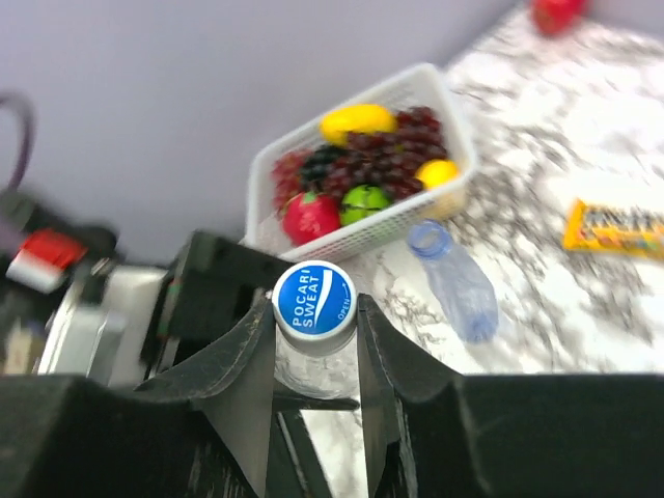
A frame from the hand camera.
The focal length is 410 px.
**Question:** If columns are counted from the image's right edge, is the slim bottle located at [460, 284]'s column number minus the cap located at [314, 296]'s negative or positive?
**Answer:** negative

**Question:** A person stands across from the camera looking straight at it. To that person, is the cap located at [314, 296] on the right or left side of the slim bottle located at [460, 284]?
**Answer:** right

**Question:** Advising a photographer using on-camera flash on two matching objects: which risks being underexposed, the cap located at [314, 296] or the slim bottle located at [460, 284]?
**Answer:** the slim bottle

